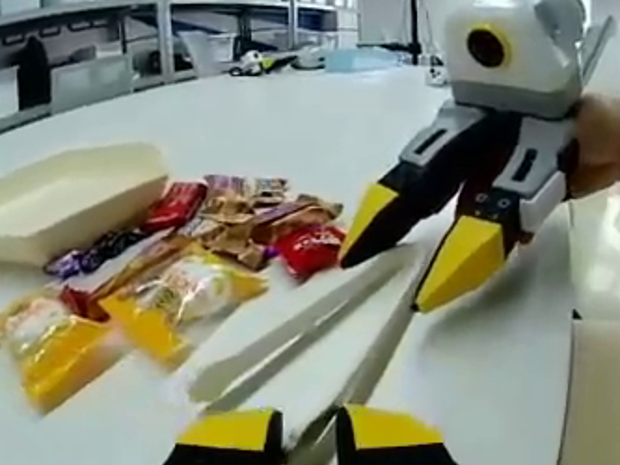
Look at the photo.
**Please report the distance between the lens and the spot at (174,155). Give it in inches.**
16.7

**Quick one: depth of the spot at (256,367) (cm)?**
15.0

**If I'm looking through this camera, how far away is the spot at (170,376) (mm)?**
146

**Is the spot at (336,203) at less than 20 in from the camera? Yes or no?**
yes

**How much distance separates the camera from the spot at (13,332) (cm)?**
13.9

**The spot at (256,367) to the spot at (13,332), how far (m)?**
0.115

